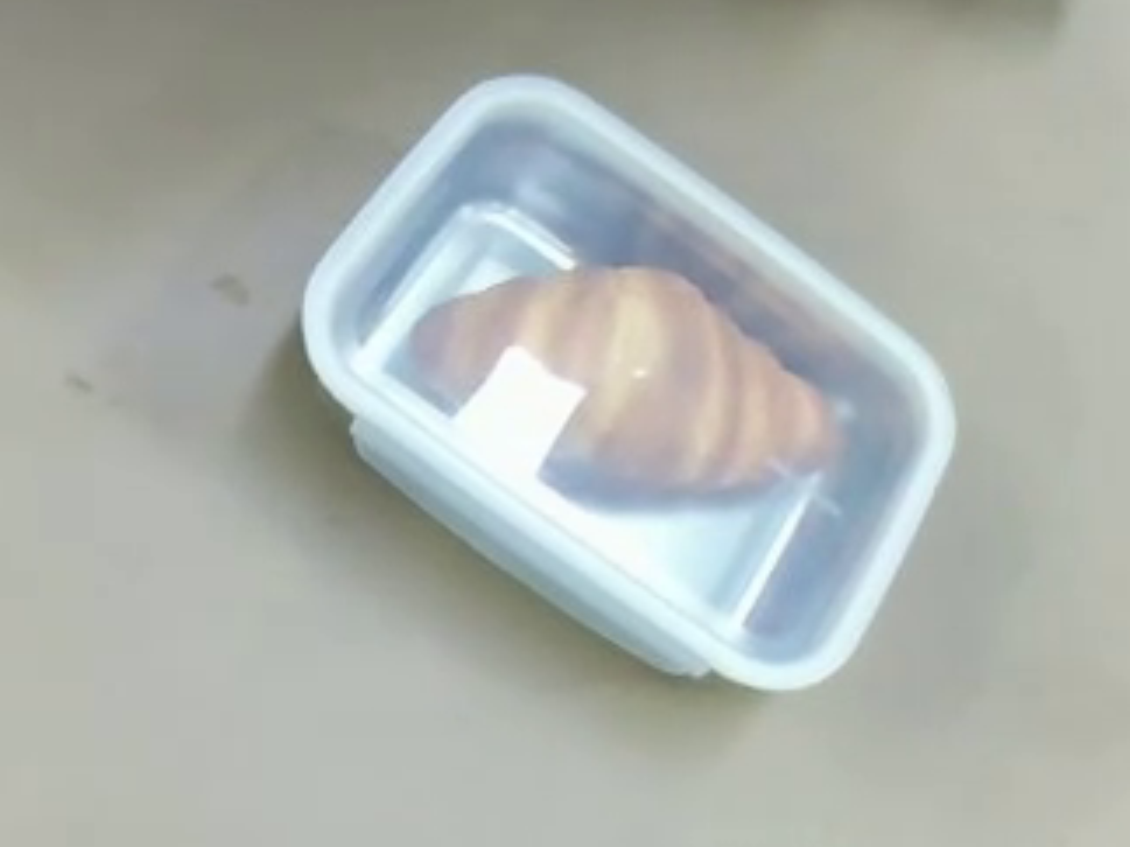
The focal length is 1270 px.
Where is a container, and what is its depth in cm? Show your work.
Pixel: (645, 404)
Edge pixels: (369, 207), (890, 579)
Apparent size = √((890 − 369)² + (579 − 207)²) = 640 px
Real size ≈ 19.3 cm
Distance = focal length × real size / apparent size = 1270 × 19.3 / 640 = 38.3 cm
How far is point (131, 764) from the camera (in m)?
0.37
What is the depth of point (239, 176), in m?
0.42
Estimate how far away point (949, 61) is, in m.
0.50
